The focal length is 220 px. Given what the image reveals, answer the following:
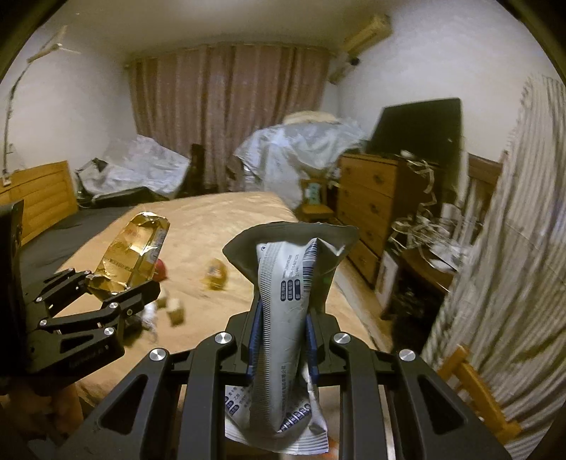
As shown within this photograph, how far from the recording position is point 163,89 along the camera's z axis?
1.880 meters

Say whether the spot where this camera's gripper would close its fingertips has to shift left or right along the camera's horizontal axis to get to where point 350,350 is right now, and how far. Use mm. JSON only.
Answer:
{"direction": "right", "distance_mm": 25}

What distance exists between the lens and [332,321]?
0.099 m

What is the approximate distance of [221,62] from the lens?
1.911m

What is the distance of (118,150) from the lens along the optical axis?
68.18 inches

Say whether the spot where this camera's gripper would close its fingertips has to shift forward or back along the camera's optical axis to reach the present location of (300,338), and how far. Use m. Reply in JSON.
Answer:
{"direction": "back", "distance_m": 0.027}

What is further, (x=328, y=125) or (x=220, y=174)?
(x=220, y=174)

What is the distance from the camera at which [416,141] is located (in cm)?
112.5

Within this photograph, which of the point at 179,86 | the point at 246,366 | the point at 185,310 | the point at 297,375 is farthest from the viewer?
the point at 179,86

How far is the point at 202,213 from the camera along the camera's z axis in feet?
3.587

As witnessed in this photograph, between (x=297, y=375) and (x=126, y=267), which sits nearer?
(x=297, y=375)

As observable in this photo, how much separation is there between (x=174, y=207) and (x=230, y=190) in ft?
4.403

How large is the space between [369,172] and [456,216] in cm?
63.7

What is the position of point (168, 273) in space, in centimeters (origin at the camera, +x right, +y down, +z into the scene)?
(-33.6, 9.7, 56.5)

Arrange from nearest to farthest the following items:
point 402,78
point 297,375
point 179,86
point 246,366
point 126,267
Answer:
point 246,366
point 297,375
point 126,267
point 402,78
point 179,86

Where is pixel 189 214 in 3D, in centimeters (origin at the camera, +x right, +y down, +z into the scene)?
(-51.8, -14.2, 111.0)

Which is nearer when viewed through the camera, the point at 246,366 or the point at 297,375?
the point at 246,366

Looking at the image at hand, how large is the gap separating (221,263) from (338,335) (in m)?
0.501

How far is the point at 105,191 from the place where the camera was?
1477 millimetres

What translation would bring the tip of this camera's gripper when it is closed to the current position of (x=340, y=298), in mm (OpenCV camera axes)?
(135, 104, 365)

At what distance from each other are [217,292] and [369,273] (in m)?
1.141

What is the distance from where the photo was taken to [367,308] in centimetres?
119.2

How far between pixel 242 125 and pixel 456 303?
263.1 cm

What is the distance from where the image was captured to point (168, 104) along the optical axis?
199.1 cm

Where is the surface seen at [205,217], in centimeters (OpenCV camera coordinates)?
(-39.4, -11.4, 104.0)

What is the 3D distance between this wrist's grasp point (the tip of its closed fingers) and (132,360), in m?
0.376

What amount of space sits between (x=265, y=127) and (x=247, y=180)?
2.521 feet
